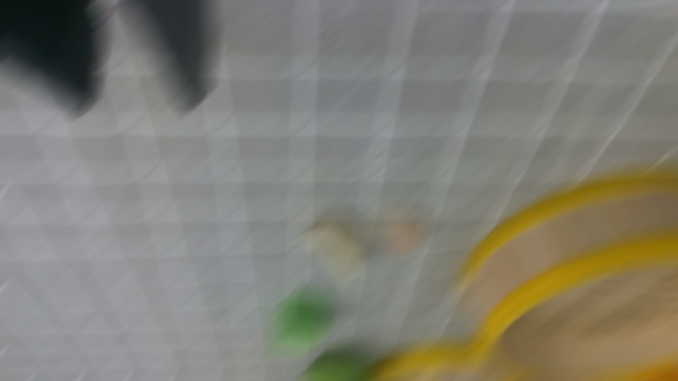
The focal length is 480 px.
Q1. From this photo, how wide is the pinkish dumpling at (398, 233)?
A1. 0.022 m

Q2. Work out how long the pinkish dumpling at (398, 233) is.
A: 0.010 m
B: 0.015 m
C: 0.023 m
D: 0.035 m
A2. D

